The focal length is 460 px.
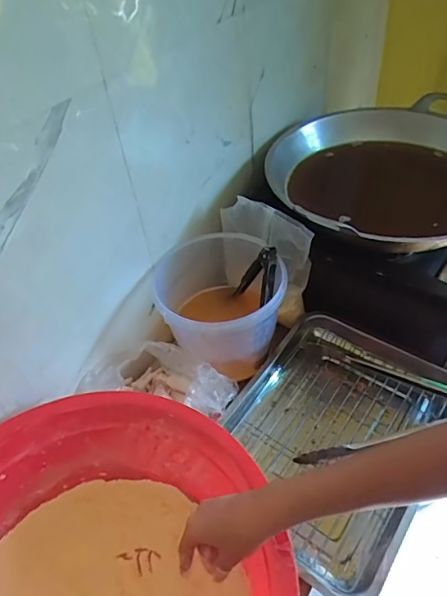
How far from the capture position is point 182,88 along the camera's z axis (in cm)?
65.5

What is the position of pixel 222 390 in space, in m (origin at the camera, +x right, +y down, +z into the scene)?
(-0.002, 0.146, 0.724)

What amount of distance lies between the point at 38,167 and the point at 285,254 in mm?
394

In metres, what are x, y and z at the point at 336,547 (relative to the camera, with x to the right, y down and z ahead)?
(0.147, 0.326, 0.602)

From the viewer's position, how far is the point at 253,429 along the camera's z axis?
2.368 feet

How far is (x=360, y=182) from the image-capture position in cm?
92.1

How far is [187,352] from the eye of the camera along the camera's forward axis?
28.72 inches

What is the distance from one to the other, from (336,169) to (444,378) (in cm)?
44.2

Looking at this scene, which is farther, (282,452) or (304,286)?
(304,286)

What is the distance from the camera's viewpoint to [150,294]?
75.9 centimetres

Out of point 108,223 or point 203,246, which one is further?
point 203,246

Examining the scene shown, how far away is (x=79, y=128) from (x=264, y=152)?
0.38 meters

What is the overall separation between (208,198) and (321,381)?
36.4cm

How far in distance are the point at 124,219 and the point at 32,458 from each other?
0.34 metres

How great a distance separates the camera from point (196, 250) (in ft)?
2.57

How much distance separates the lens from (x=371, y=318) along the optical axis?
76.1cm

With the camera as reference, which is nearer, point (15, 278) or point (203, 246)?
point (15, 278)

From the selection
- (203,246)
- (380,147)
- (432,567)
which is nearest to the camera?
(203,246)

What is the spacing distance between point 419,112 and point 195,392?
0.70 metres

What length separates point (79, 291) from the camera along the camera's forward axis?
2.211 ft

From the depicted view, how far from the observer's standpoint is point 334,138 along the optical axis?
93.7 centimetres

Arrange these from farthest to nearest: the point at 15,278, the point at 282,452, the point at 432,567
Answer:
the point at 432,567
the point at 282,452
the point at 15,278

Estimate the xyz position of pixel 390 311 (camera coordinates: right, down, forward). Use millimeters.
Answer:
(265, 21, 732)
